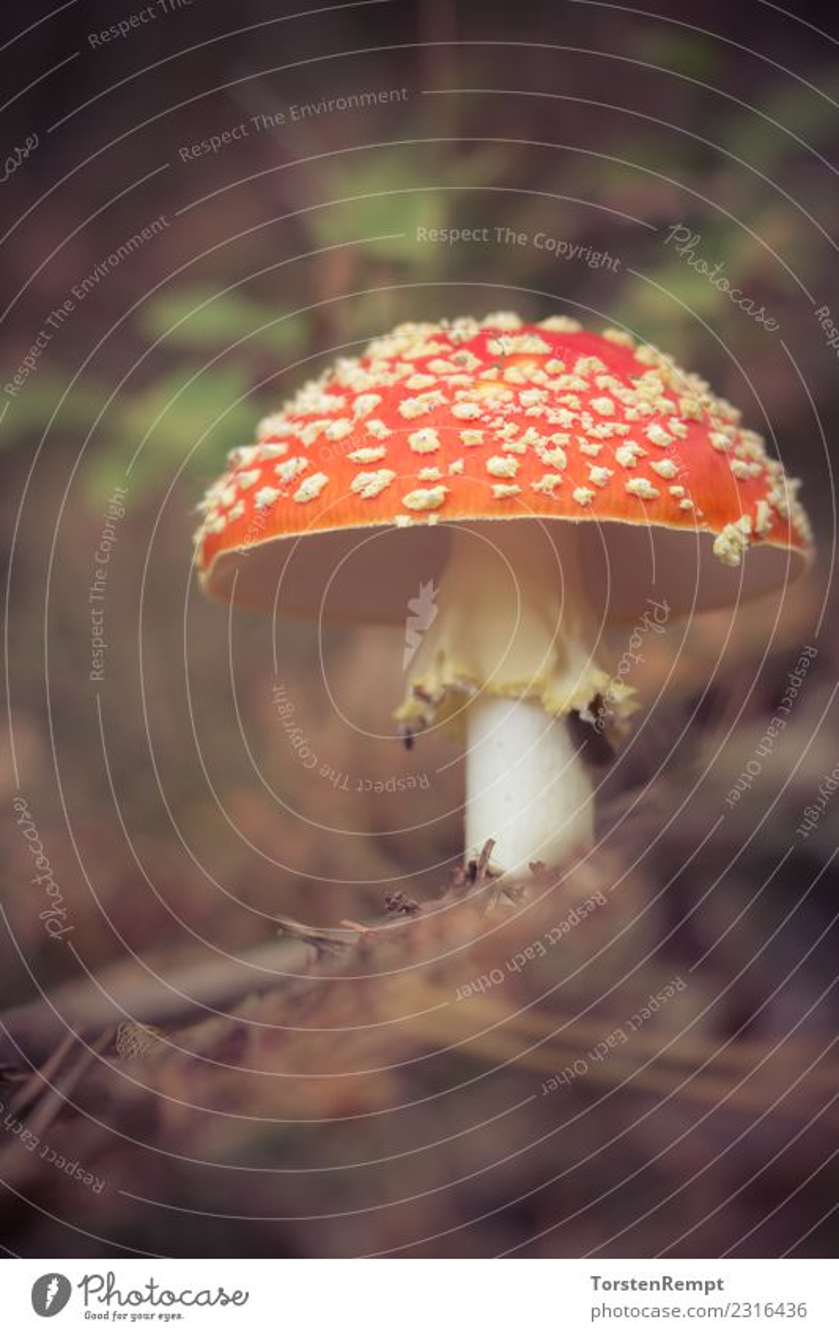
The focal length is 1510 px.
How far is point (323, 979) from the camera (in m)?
0.220
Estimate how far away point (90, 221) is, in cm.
27.7
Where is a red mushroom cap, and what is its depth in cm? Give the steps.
Location: (498, 447)
Opposite edges: (233, 457), (762, 442)
Size in the image = √((762 - 233)² + (457 - 442)²) = 529 px
Real size ≈ 8.2 cm
Depth = focal length × real size / size in the image = 1510 × 8.2 / 529 = 23.4 cm
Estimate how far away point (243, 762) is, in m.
0.351
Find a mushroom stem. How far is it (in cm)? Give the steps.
Location: (524, 786)
Opposite edges: (501, 697), (543, 861)
Size in the image = √((543 - 501)² + (861 - 697)²) = 169 px
Real size ≈ 2.9 cm
Depth = focal length × real size / size in the image = 1510 × 2.9 / 169 = 25.9 cm
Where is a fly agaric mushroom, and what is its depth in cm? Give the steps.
Location: (502, 532)
Opposite edges: (205, 504), (805, 560)
Size in the image = √((805 - 205)² + (560 - 504)²) = 603 px
Real size ≈ 9.9 cm
Depth = focal length × real size / size in the image = 1510 × 9.9 / 603 = 24.8 cm
